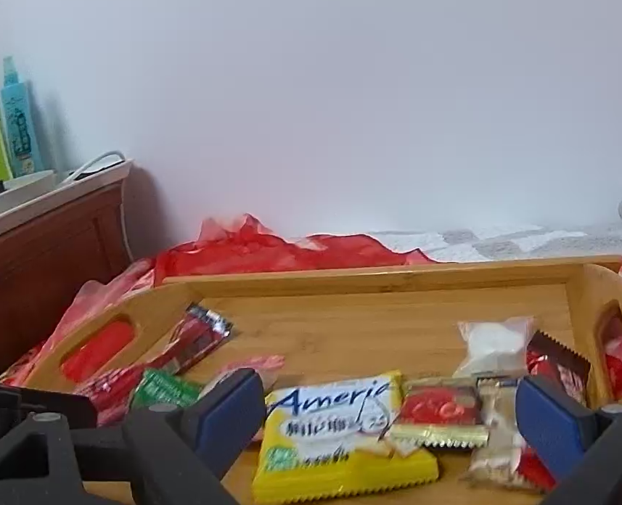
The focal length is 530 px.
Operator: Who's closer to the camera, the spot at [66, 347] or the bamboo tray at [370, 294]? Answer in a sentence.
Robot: Looking at the spot at [66, 347] and the bamboo tray at [370, 294], what sits nearer the lens is the spot at [66, 347].
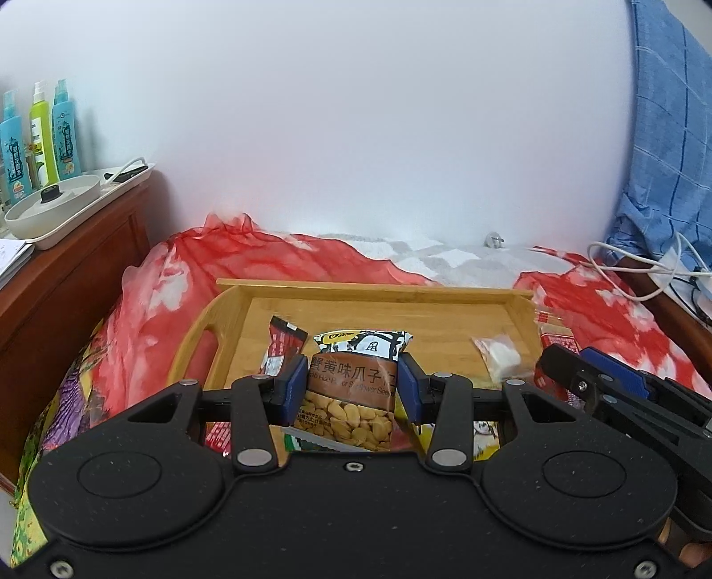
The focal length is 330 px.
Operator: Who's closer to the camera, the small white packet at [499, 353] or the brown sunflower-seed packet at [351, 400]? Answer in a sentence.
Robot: Looking at the small white packet at [499, 353] and the brown sunflower-seed packet at [351, 400], what sits nearer the lens is the brown sunflower-seed packet.
